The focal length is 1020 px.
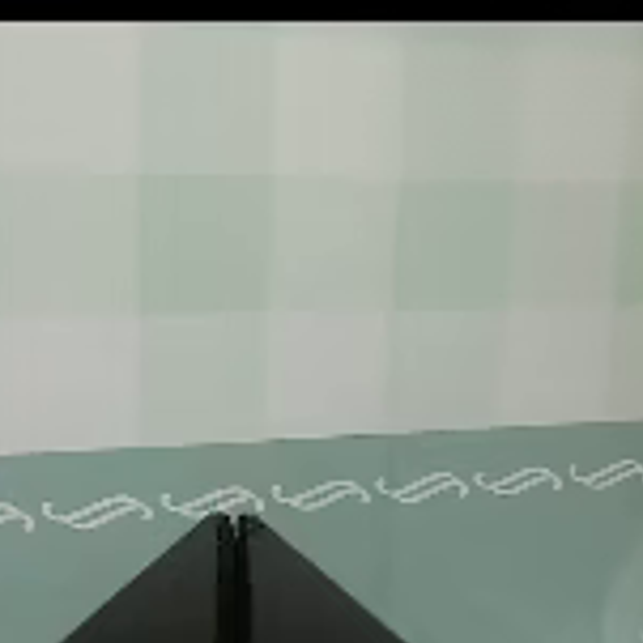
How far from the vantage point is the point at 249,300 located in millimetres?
305

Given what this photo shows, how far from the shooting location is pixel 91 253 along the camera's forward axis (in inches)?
11.28

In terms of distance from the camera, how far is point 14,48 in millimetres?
272

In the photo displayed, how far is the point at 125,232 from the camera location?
289 millimetres

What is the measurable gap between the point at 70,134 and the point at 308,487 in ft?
0.42

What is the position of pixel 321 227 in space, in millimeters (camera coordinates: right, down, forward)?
(0, -28, 310)

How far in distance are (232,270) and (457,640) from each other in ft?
0.49

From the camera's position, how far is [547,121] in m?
0.33

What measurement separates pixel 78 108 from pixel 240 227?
0.185ft

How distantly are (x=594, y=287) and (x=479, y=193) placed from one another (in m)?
0.05

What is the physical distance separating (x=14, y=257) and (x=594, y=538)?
0.715 feet

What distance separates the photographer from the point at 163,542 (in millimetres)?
305

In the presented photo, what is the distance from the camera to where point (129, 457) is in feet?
0.98

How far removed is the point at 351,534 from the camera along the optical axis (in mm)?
327

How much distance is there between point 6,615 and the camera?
0.29m

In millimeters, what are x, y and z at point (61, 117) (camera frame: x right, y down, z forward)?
(-71, -56, 279)

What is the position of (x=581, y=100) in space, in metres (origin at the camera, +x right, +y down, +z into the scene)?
(0.081, -0.069, 0.333)

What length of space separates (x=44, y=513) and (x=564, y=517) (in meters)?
0.18
